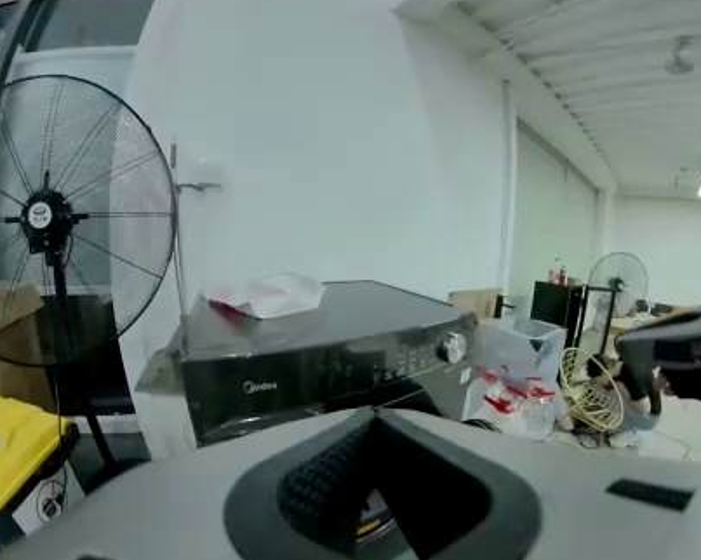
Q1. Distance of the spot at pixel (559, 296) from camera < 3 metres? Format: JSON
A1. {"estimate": true}

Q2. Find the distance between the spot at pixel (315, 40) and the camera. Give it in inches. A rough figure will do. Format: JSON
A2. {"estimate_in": 39}

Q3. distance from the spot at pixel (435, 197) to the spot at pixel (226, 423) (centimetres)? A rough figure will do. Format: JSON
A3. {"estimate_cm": 148}

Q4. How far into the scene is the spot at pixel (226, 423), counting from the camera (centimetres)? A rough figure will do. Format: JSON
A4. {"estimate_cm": 34}

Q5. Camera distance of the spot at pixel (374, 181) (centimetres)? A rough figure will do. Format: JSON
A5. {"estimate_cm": 126}

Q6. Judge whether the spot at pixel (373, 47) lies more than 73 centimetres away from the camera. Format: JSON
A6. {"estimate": true}

